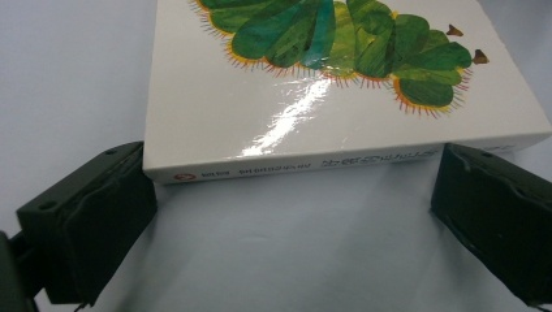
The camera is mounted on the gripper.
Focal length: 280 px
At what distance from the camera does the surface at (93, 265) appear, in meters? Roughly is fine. 0.06 m
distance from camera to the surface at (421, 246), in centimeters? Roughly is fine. 9 cm
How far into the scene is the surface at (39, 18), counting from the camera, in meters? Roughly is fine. 0.13 m
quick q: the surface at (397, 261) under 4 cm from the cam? No
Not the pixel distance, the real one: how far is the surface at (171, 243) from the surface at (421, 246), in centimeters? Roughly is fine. 8 cm
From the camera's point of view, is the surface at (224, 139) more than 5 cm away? Yes
